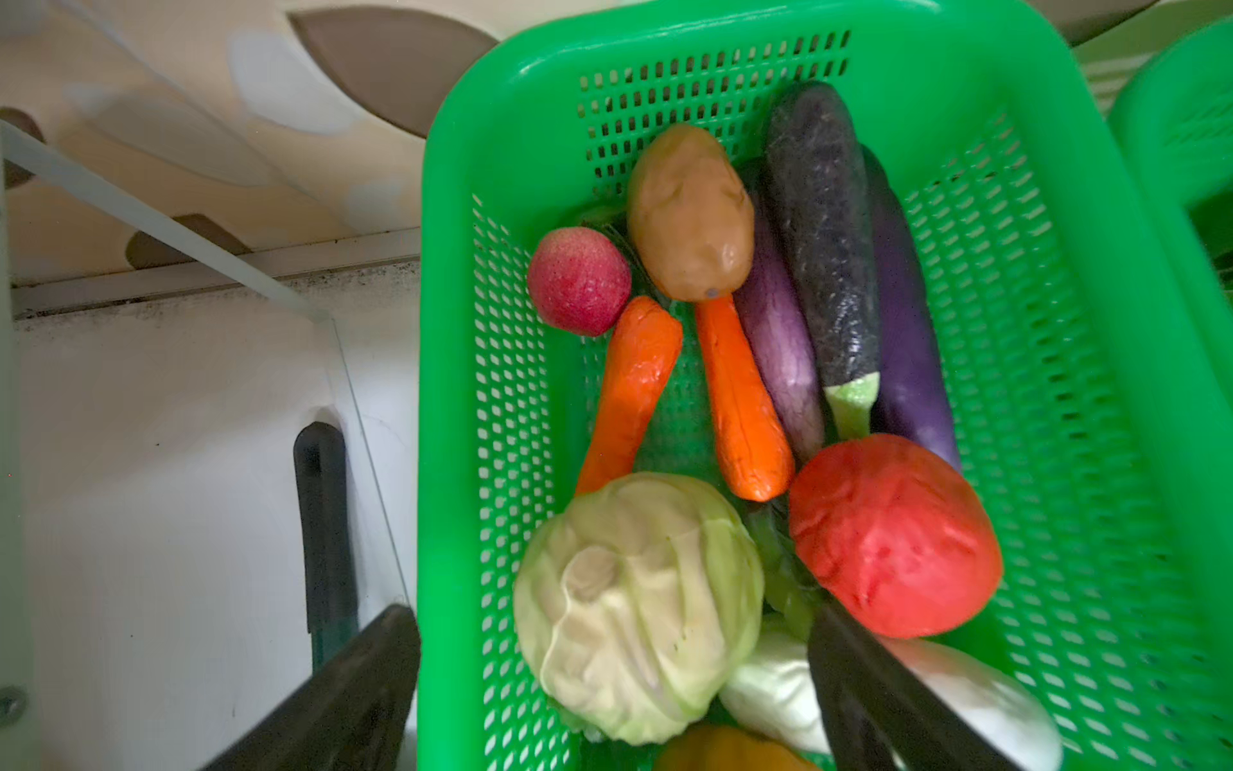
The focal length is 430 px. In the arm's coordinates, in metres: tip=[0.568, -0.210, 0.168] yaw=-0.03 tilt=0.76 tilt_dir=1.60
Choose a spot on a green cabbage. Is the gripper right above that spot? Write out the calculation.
Green cabbage: at (639, 576)
Spot straight below the gripper: (618, 600)
Offset right in the picture ≈ 0.007 m
Offset up in the picture ≈ 0.007 m
Picture right, in the arm's axes = (cos(yaw), sin(yaw)) = (cos(-0.03), sin(-0.03)) = (1.000, -0.030)
Picture up, in the arm's axes = (-sin(yaw), cos(yaw)) = (0.030, 1.000)
Move = offset right * picture right + offset up * picture up = 0.007 * (1.000, -0.030) + 0.007 * (0.030, 1.000) = (0.007, 0.007) m
New position = tip + move = (0.568, -0.210) + (0.007, 0.007) = (0.575, -0.203) m
Distance to move = sqrt(0.007^2 + 0.007^2) = 0.010 m
Lined up (within 0.02 m)? 0.010 < 0.02, so yes
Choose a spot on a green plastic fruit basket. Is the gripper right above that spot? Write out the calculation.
Green plastic fruit basket: at (1093, 421)
Spot straight below the gripper: (618, 600)
Offset right in the picture ≈ 0.171 m
Offset up in the picture ≈ 0.054 m
Picture right, in the arm's axes = (cos(yaw), sin(yaw)) = (cos(-0.03), sin(-0.03)) = (1.000, -0.030)
Picture up, in the arm's axes = (-sin(yaw), cos(yaw)) = (0.030, 1.000)
Move = offset right * picture right + offset up * picture up = 0.171 * (1.000, -0.030) + 0.054 * (0.030, 1.000) = (0.173, 0.049) m
New position = tip + move = (0.568, -0.210) + (0.173, 0.049) = (0.741, -0.161) m
Distance to move = sqrt(0.173^2 + 0.049^2) = 0.180 m
Lined up (within 0.02 m)? 0.180 >= 0.02, so no
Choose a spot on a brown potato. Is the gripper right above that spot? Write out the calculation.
Brown potato: at (691, 210)
Spot straight below the gripper: (618, 600)
Offset right in the picture ≈ 0.034 m
Offset up in the picture ≈ 0.148 m
Picture right, in the arm's axes = (cos(yaw), sin(yaw)) = (cos(-0.03), sin(-0.03)) = (1.000, -0.030)
Picture up, in the arm's axes = (-sin(yaw), cos(yaw)) = (0.030, 1.000)
Move = offset right * picture right + offset up * picture up = 0.034 * (1.000, -0.030) + 0.148 * (0.030, 1.000) = (0.038, 0.147) m
New position = tip + move = (0.568, -0.210) + (0.038, 0.147) = (0.606, -0.063) m
Distance to move = sqrt(0.038^2 + 0.147^2) = 0.152 m
Lined up (within 0.02 m)? 0.152 >= 0.02, so no
